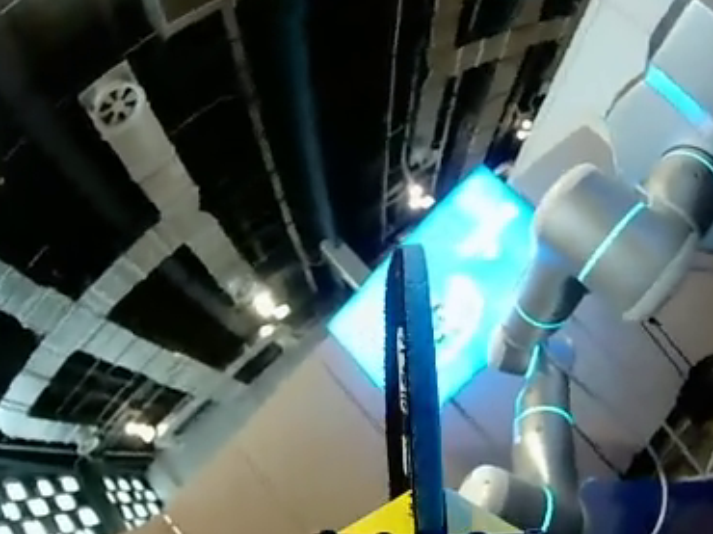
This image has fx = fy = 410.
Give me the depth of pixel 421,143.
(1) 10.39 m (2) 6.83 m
2
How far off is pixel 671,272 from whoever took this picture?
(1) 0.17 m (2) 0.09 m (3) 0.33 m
3
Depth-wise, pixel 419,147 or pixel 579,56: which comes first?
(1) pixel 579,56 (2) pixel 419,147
1
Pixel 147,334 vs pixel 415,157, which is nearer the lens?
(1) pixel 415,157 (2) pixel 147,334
2
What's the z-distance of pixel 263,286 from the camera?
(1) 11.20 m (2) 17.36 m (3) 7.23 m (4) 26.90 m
3
